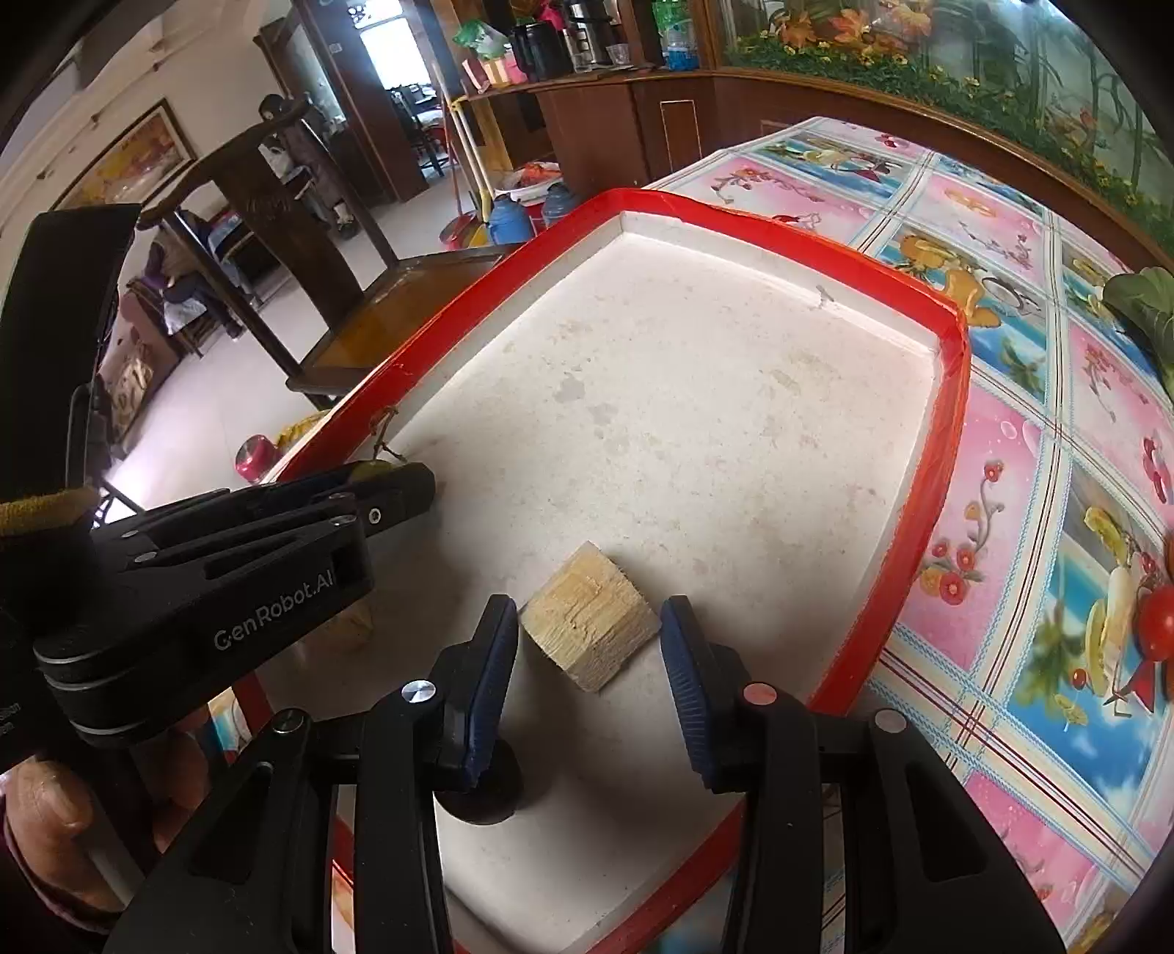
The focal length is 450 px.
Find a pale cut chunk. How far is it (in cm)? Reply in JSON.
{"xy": [591, 624], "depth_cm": 10.8}
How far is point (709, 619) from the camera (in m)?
0.124
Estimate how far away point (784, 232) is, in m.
0.172
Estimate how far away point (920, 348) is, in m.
0.156
